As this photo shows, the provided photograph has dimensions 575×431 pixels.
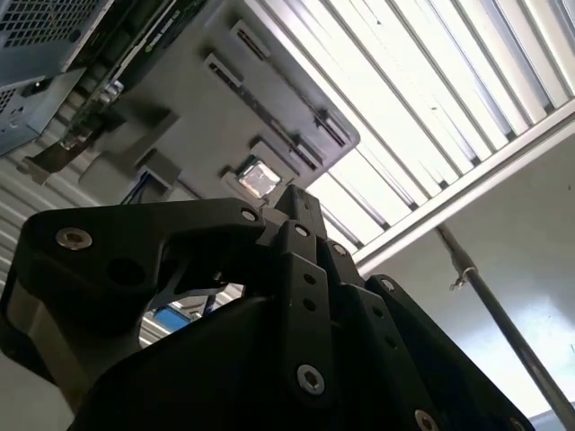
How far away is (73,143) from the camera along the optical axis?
287mm

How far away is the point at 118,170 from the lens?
0.229 meters

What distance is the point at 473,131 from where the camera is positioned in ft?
1.182

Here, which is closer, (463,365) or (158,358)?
(158,358)

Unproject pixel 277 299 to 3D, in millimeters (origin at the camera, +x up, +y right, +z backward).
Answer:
(-20, -2, -84)

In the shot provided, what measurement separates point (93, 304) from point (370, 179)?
13.83 inches

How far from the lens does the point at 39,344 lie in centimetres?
6.9

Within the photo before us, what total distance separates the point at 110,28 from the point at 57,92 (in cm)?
9.0

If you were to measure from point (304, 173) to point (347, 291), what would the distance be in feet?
0.924

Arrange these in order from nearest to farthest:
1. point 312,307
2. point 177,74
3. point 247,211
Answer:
point 312,307
point 247,211
point 177,74

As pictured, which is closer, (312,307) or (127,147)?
(312,307)

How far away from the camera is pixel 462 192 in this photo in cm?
39.8

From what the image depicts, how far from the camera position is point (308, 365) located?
64mm

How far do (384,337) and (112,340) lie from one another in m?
0.058

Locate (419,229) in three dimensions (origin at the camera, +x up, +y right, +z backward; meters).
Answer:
(-0.017, 0.156, -0.419)

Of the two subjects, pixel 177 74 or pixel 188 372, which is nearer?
pixel 188 372

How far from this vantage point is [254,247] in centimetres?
10.9

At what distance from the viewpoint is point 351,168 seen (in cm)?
38.1

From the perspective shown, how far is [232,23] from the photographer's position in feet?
0.991

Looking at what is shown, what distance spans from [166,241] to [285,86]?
0.275m

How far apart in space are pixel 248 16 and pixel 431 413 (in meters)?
0.319

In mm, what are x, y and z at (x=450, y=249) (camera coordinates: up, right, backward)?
(-59, 282, -610)

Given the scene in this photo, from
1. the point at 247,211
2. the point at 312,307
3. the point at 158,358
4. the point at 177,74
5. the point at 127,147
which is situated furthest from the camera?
the point at 127,147
